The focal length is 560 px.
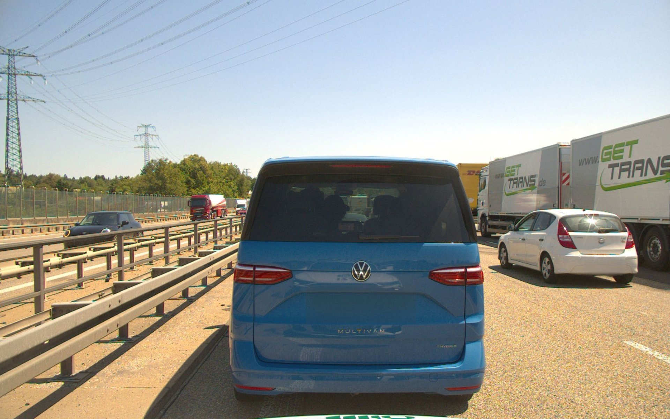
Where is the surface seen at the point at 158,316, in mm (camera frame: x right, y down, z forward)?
(-2327, 1350, 7223)

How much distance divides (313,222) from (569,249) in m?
8.66

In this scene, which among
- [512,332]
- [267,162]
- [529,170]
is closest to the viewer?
[267,162]

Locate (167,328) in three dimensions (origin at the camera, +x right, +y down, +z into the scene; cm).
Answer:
(-202, 137, 659)

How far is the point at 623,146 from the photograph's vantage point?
15.4 meters

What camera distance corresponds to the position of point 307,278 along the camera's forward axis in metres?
3.74

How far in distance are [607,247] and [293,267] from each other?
9215mm

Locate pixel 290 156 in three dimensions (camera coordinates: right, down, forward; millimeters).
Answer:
(-371, -350, 4160)

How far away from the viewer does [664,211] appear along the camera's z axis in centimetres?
1368

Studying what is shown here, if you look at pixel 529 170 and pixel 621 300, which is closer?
pixel 621 300

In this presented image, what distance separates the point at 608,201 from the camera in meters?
16.4

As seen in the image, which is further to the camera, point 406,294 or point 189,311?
point 189,311

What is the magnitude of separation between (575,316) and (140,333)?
5.84 meters

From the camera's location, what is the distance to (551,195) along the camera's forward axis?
2040 cm

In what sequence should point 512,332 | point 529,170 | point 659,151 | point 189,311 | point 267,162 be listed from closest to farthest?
point 267,162 → point 512,332 → point 189,311 → point 659,151 → point 529,170

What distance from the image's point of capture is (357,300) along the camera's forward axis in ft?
12.6

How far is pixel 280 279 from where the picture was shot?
377 cm

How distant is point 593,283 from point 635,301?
219cm

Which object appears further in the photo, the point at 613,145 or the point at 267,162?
the point at 613,145

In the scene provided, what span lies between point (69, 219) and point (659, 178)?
50.3 meters

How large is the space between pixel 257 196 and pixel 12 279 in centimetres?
632

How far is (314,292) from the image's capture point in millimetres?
3815

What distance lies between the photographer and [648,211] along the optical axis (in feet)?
47.0
